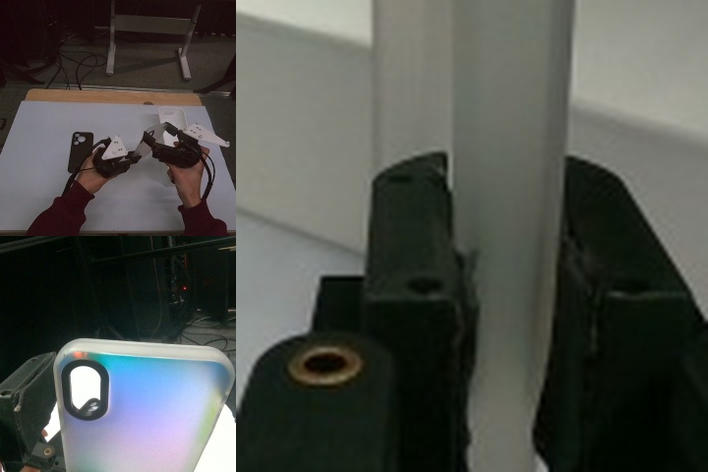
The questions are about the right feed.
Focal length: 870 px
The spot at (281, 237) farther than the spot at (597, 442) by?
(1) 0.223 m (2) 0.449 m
1
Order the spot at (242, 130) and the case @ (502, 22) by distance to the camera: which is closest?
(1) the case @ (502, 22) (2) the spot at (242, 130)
1
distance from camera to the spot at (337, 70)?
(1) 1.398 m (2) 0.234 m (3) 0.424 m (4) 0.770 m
2
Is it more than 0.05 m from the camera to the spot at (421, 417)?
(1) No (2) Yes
2
